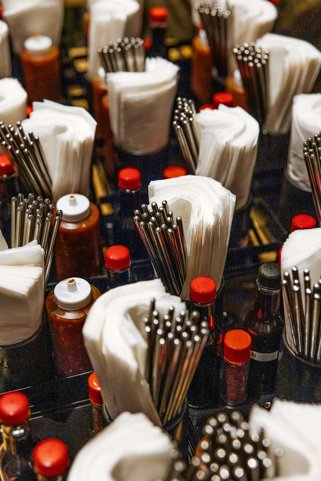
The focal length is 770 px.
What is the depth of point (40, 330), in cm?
94.1
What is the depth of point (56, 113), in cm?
109.9
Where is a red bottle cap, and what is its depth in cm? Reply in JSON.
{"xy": [50, 457], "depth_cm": 77.7}
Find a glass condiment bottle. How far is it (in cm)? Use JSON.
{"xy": [265, 330], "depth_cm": 92.5}
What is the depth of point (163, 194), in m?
0.95
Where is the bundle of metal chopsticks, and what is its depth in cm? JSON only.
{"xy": [172, 357], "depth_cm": 78.4}
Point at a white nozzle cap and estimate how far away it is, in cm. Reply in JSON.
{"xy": [72, 294], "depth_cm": 92.9}
